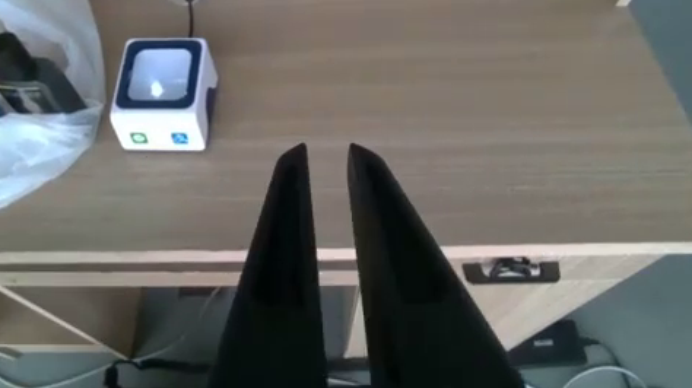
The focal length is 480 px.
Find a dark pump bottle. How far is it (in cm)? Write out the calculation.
Pixel: (35, 89)
Opposite edges: (3, 97), (47, 59)
Size in the image = sqrt((47 - 3)^2 + (97 - 59)^2) = 58 px
Actual size ≈ 6.0 cm
Distance = focal length * actual size / size in the image = 480 * 6.0 / 58 = 49.7 cm
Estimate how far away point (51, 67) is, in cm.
47.8
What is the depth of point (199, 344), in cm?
112.3
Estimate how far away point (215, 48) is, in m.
0.62
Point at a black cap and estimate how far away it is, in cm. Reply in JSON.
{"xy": [3, 47], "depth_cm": 44.1}
